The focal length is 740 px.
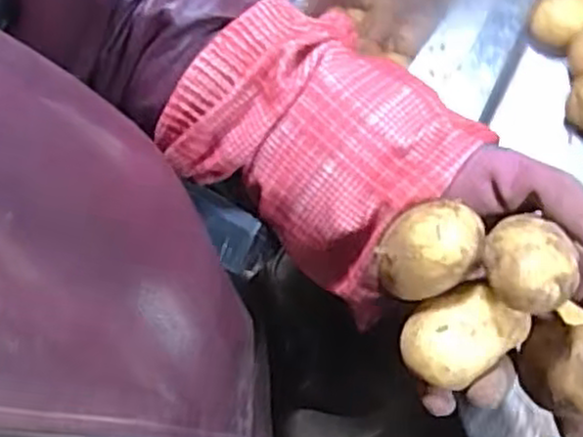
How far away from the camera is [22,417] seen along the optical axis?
0.206 metres

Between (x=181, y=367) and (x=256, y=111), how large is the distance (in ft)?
0.404

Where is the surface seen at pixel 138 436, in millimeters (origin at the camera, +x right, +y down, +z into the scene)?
(-49, 72, 263)

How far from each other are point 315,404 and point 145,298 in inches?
38.06

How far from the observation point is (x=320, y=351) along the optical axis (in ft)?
3.570

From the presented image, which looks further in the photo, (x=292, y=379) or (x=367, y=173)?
(x=292, y=379)

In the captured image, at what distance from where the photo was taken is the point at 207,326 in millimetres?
332

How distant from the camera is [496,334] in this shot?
0.308 metres

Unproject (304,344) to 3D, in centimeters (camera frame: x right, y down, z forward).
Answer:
(2.3, 18.1, 108.5)

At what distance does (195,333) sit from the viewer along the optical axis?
0.317 meters

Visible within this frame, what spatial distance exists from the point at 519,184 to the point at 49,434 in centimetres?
20.6

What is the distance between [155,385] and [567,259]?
0.537ft

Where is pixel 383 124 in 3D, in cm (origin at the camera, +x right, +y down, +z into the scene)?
(4.3, -4.4, 33.9)

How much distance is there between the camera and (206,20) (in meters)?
0.363

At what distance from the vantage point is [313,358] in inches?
43.26

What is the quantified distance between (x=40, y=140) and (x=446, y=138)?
0.609ft

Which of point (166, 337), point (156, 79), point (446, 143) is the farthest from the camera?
point (156, 79)

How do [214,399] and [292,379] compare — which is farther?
[292,379]

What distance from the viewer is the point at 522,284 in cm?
28.3

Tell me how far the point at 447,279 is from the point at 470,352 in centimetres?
3.2

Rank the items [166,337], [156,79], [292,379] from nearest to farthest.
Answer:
[166,337] → [156,79] → [292,379]

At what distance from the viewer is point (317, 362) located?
1.102m

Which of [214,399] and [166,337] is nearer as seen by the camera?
[166,337]
